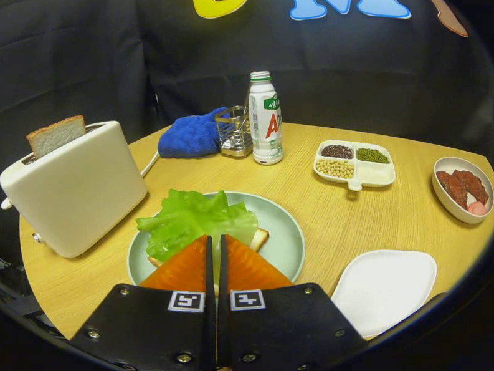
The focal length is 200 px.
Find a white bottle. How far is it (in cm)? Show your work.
Pixel: (263, 100)
Opposite edges: (250, 119), (281, 116)
Apparent span = √((281 - 250)² + (119 - 116)²) = 31 px
Real span ≈ 5.9 cm
Depth = focal length × real span / apparent span = 200 × 5.9 / 31 = 38.1 cm
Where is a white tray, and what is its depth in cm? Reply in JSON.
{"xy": [374, 174], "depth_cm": 28.2}
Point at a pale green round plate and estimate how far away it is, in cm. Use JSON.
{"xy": [283, 250], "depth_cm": 20.1}
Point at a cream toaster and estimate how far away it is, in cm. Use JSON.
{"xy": [75, 188], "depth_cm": 21.9}
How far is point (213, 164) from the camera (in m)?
0.44
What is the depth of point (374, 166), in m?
0.30
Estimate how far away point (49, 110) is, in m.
0.68
